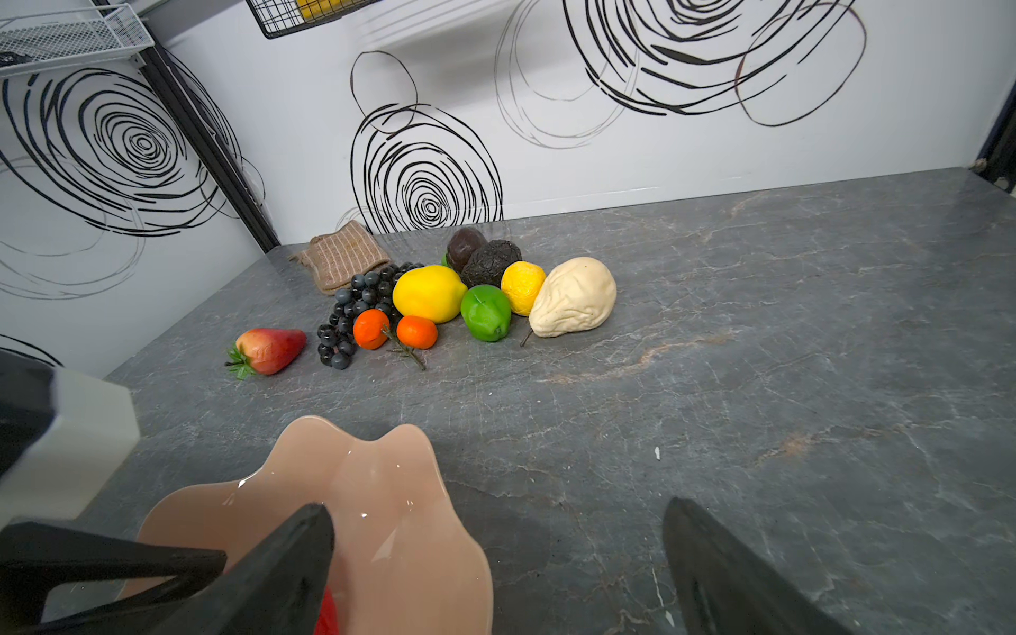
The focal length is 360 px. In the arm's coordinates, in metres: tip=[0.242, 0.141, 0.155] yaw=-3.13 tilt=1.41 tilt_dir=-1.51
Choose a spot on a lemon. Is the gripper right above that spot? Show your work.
Lemon: pixel (428, 292)
Going straight down, the gripper lands: below the image
Offset right in the image ~ -0.101 m
Offset up in the image ~ 0.286 m
Image right, in the arm's axes = (cos(yaw), sin(yaw)) = (cos(-3.13), sin(-3.13)) = (-1.000, -0.012)
Image up, in the arm's axes = (-sin(yaw), cos(yaw)) = (0.012, -1.000)
Move = offset right * image right + offset up * image up = -0.101 * (-1.000, -0.012) + 0.286 * (0.012, -1.000) = (0.104, -0.285) m
New position = tip + move = (0.242, 0.141) + (0.104, -0.285) = (0.346, -0.144) m
Length of the move = sqrt(0.104**2 + (-0.285)**2) = 0.303 m
Lined up (within 0.02 m)? 0.303 >= 0.02, so no
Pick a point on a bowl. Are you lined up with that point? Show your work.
Bowl: pixel (410, 570)
Going straight down, the gripper lands: below the image
Offset right in the image ~ -0.087 m
Offset up in the image ~ 0.040 m
Image right, in the arm's axes = (cos(yaw), sin(yaw)) = (cos(-3.13), sin(-3.13)) = (-1.000, -0.012)
Image up, in the arm's axes = (-sin(yaw), cos(yaw)) = (0.012, -1.000)
Move = offset right * image right + offset up * image up = -0.087 * (-1.000, -0.012) + 0.040 * (0.012, -1.000) = (0.087, -0.039) m
New position = tip + move = (0.242, 0.141) + (0.087, -0.039) = (0.329, 0.102) m
Length of the move = sqrt(0.087**2 + (-0.039)**2) = 0.095 m
Lined up (within 0.02 m)? 0.095 >= 0.02, so no
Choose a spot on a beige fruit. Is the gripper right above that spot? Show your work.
Beige fruit: pixel (573, 305)
Going straight down, the gripper lands: below the image
Offset right in the image ~ 0.047 m
Offset up in the image ~ 0.219 m
Image right, in the arm's axes = (cos(yaw), sin(yaw)) = (cos(-3.13), sin(-3.13)) = (-1.000, -0.012)
Image up, in the arm's axes = (-sin(yaw), cos(yaw)) = (0.012, -1.000)
Move = offset right * image right + offset up * image up = 0.047 * (-1.000, -0.012) + 0.219 * (0.012, -1.000) = (-0.044, -0.220) m
New position = tip + move = (0.242, 0.141) + (-0.044, -0.220) = (0.198, -0.079) m
Length of the move = sqrt((-0.044)**2 + (-0.220)**2) = 0.224 m
Lined up (within 0.02 m)? 0.224 >= 0.02, so no
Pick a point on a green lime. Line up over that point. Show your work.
Green lime: pixel (484, 302)
Going straight down, the gripper lands: below the image
Offset right in the image ~ -0.037 m
Offset up in the image ~ 0.250 m
Image right, in the arm's axes = (cos(yaw), sin(yaw)) = (cos(-3.13), sin(-3.13)) = (-1.000, -0.012)
Image up, in the arm's axes = (-sin(yaw), cos(yaw)) = (0.012, -1.000)
Move = offset right * image right + offset up * image up = -0.037 * (-1.000, -0.012) + 0.250 * (0.012, -1.000) = (0.040, -0.250) m
New position = tip + move = (0.242, 0.141) + (0.040, -0.250) = (0.282, -0.109) m
Length of the move = sqrt(0.040**2 + (-0.250)**2) = 0.253 m
Lined up before the move (within 0.02 m)? 0.253 >= 0.02, so no
